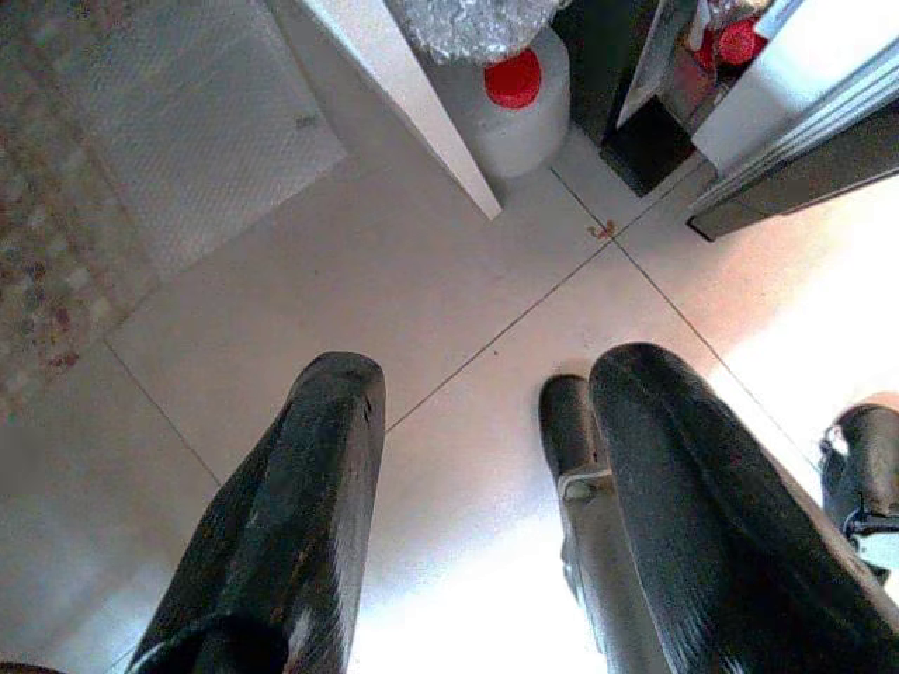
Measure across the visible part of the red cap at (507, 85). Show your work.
Physical size ≈ 4.5 cm
Endpoints: (487, 95), (541, 71)
Apparent size = sqrt((541 - 487)^2 + (95 - 71)^2) = 59 px
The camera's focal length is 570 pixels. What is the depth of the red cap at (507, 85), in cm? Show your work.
Depth = focal length * physical size / apparent size = 570 * 4.5 / 59 = 43.5 cm
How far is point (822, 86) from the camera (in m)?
0.304
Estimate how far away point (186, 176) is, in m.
0.685
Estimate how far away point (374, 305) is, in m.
0.662
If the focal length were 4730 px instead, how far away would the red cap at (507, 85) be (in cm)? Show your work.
Depth = focal length * physical size / apparent size = 4730 * 4.5 / 59 = 360.8 cm
